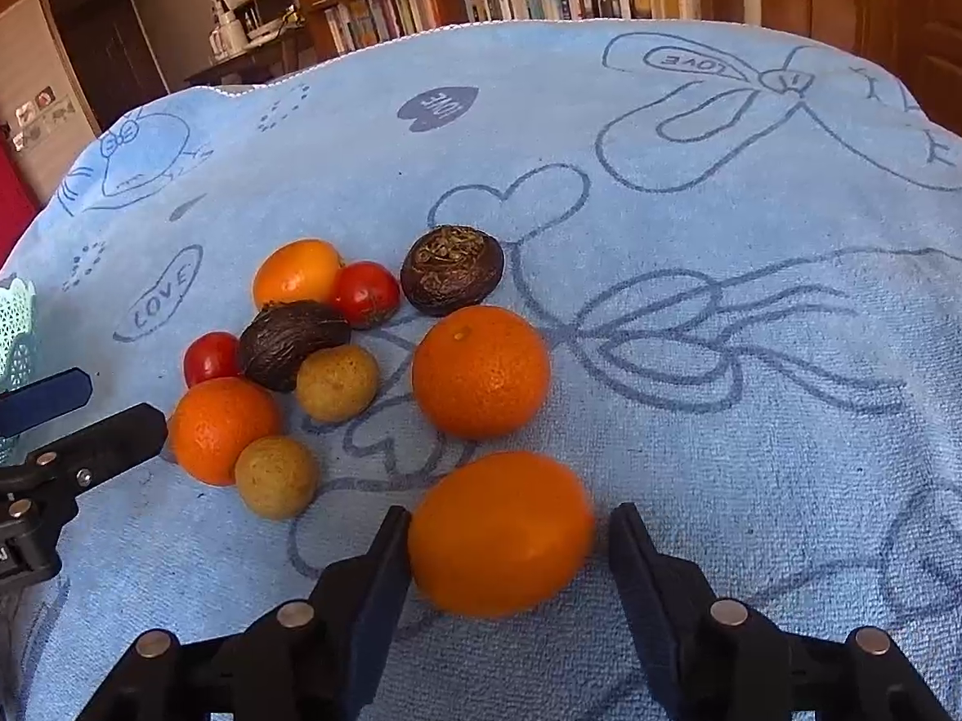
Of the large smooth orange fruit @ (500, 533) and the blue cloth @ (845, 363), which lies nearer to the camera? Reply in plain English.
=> Of the large smooth orange fruit @ (500, 533) and the blue cloth @ (845, 363), nearest the camera position is the large smooth orange fruit.
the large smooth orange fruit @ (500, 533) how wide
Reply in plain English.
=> To fit around the large smooth orange fruit @ (500, 533), the fingers should spread 4.4 centimeters.
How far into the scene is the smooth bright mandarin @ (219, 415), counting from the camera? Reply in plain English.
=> The smooth bright mandarin @ (219, 415) lies at roughly 13.8 centimeters from the camera.
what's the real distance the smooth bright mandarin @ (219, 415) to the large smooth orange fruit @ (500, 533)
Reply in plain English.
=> The vector from the smooth bright mandarin @ (219, 415) to the large smooth orange fruit @ (500, 533) has a length of 9.8 centimeters.
